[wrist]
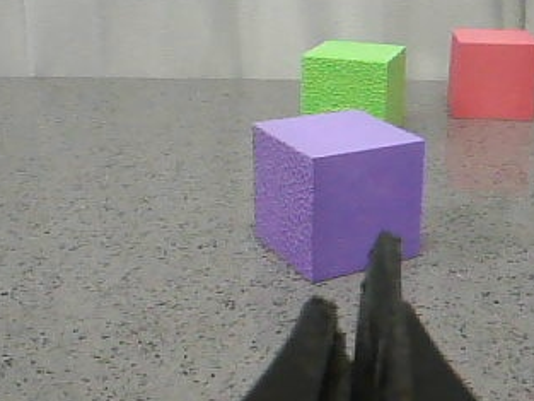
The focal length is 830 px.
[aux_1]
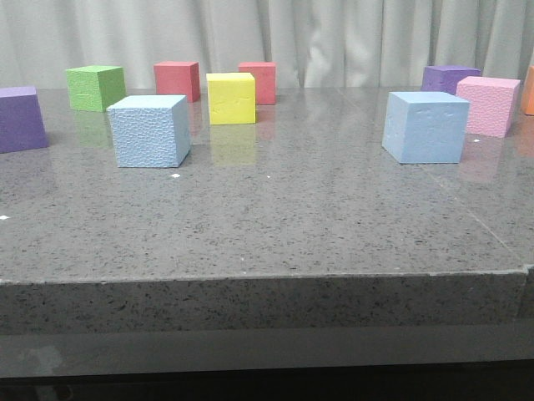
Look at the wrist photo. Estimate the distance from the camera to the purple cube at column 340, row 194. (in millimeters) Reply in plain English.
That's 364 mm.
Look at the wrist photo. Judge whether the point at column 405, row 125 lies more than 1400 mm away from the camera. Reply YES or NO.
NO.
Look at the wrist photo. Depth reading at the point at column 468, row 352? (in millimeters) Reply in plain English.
Roughly 316 mm.
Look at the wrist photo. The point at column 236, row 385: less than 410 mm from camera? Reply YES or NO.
YES.
